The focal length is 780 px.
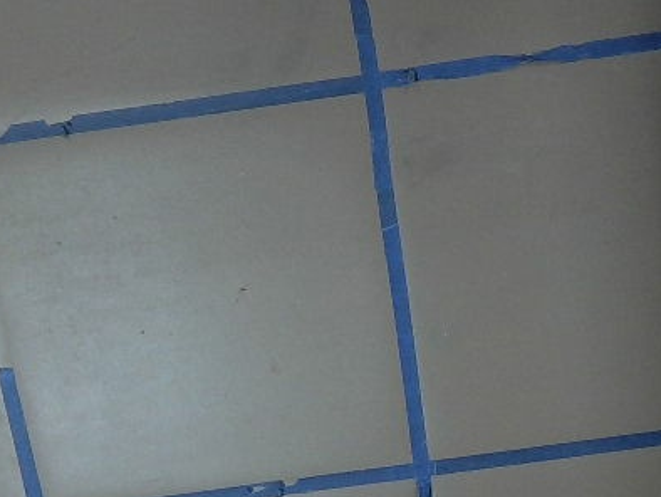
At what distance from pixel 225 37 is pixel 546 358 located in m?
0.271

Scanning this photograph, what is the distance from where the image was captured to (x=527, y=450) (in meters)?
0.483

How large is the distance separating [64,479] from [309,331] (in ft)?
0.607

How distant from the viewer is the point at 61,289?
48.8cm

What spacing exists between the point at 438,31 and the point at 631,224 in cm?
16.2

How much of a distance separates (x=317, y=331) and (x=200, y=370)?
0.077 m

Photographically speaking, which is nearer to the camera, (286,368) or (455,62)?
(455,62)

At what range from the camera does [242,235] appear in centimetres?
47.7

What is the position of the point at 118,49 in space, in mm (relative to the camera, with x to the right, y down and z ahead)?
(-121, -114, 467)

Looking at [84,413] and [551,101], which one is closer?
[551,101]

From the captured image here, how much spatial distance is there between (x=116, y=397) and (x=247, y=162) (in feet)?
0.553

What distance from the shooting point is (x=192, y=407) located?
49.3 centimetres

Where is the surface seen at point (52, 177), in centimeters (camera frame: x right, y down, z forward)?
(-16.4, -4.2, 47.9)

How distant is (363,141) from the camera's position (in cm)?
46.5

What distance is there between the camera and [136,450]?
49.9 cm

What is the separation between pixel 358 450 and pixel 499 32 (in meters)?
0.268

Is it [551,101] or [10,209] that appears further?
[10,209]

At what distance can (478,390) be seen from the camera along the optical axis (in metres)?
0.479

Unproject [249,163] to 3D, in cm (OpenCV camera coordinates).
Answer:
(-4.8, -5.0, 47.1)

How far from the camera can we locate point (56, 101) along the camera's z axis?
1.553 ft

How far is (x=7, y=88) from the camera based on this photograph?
1.556 ft
